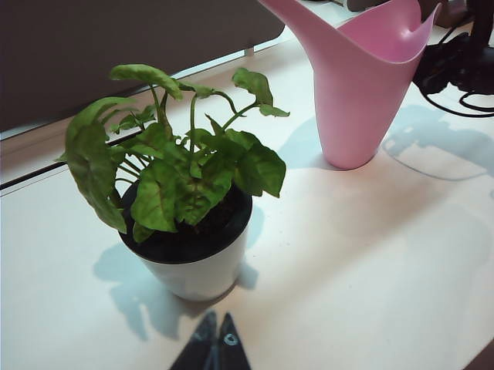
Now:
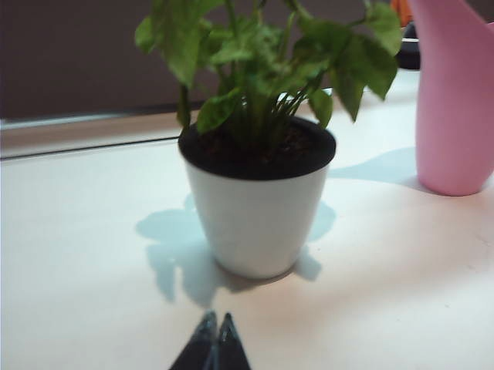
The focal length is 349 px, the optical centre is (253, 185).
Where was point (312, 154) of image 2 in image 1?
[234, 218]
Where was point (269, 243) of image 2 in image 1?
[214, 282]
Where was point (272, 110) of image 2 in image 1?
hidden
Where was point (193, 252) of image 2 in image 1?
[151, 285]
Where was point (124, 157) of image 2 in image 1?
[54, 188]
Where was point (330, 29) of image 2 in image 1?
[228, 143]
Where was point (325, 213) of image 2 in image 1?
[256, 216]
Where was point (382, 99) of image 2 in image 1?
[278, 196]
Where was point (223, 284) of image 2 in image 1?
[183, 311]
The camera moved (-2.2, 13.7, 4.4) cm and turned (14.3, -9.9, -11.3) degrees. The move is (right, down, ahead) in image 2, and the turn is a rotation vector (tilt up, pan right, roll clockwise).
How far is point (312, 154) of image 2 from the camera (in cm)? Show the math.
In image 1: (234, 218)
Lens distortion: small
With the camera's turn undone = (234, 218) rotated by (-14.3, 9.9, 11.3) degrees = (280, 311)
Parallax in y = 311 − 154 = 157 px
Pixels from centre = 311 − 185 = 126 px
Depth = (focal length × move down − pixels from centre × move ahead) ÷ parallax = (349 × 13.7 − 126 × 4.4) ÷ 157 = (4781.3 − 554.4) ÷ 157 = 4226.9 ÷ 157 = 26.9 cm
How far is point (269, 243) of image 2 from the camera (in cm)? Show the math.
In image 1: (214, 282)
Lens distortion: small
With the camera's turn undone = (214, 282) rotated by (-14.3, 9.9, 11.3) degrees = (244, 378)
Parallax in y = 378 − 243 = 135 px
Pixels from centre = 378 − 185 = 193 px
Depth = (focal length × move down − pixels from centre × move ahead) ÷ parallax = (349 × 13.7 − 193 × 4.4) ÷ 135 = (4781.3 − 849.2) ÷ 135 = 3932.1 ÷ 135 = 29.1 cm
